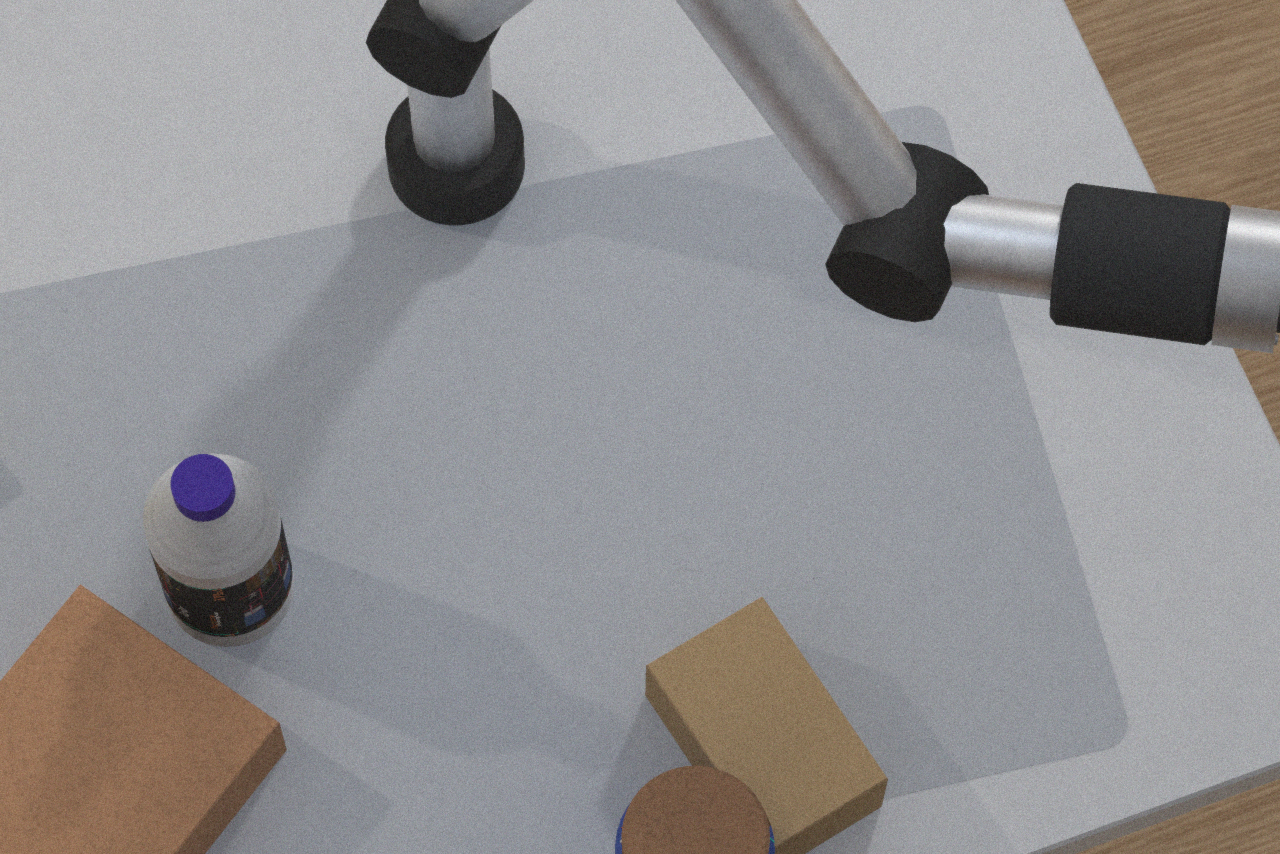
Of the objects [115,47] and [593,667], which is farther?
[115,47]

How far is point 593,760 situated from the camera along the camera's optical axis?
1789 mm

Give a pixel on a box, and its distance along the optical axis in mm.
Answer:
[767, 726], 1748 mm

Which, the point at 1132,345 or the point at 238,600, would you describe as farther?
the point at 1132,345

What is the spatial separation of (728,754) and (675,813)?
0.086 metres

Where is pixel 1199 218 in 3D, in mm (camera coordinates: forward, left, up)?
(1583, -250, 93)

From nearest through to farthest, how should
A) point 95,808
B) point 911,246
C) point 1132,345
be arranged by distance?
point 911,246 < point 95,808 < point 1132,345

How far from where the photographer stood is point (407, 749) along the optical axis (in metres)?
1.791

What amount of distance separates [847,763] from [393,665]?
0.793 feet

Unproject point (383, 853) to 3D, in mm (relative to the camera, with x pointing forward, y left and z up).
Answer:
(1769, 128, -213)

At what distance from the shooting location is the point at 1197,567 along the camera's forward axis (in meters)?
1.834

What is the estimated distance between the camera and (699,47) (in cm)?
195.5

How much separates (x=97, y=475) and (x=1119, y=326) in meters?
0.563

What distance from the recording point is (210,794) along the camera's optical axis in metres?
1.734

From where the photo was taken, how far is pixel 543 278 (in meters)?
1.897

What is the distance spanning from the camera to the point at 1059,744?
70.66 inches

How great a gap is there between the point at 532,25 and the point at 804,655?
0.396m

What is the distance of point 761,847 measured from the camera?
165.7 cm
